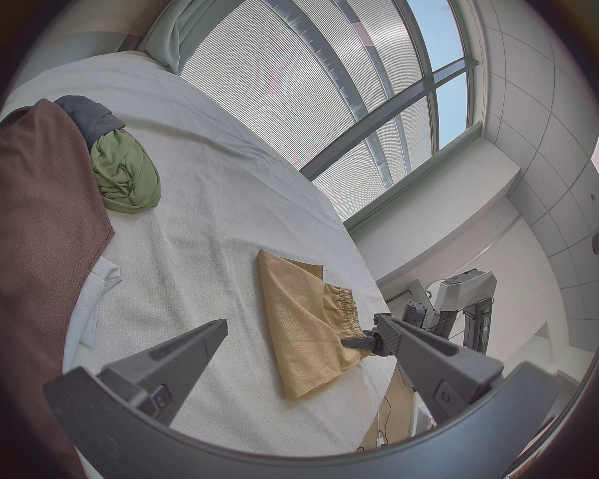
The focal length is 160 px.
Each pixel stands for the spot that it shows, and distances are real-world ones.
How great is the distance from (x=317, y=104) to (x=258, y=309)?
1.381 metres

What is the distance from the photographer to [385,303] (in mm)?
998

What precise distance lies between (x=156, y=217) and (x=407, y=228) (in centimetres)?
225.0

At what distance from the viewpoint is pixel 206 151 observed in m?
0.350

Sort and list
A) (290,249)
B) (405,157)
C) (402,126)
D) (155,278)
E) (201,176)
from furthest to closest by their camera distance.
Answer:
1. (405,157)
2. (402,126)
3. (290,249)
4. (201,176)
5. (155,278)

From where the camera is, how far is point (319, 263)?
0.501 meters

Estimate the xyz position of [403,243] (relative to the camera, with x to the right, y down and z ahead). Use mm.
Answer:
(1291, 41, 1802)

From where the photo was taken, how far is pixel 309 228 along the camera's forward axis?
63.3cm

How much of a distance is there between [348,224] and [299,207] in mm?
1556

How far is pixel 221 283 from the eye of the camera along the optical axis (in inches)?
8.42

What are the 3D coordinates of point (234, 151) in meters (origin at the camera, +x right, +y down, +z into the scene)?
(-0.212, -0.290, 0.463)

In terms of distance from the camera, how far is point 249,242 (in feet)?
1.009

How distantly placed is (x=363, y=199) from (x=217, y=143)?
1.871 meters

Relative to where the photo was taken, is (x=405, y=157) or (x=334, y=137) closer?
(x=334, y=137)

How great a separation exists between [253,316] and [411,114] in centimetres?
203.9

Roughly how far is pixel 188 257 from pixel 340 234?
97.8 cm

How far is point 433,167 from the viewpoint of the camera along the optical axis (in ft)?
5.374

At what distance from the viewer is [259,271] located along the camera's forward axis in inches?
11.39

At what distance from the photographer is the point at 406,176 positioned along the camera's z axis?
1.736 meters

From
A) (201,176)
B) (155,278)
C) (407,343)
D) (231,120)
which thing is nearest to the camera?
(407,343)

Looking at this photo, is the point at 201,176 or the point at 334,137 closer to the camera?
the point at 201,176

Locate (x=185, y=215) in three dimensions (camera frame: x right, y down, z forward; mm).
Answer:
(-178, -38, 220)

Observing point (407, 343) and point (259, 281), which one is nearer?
point (407, 343)
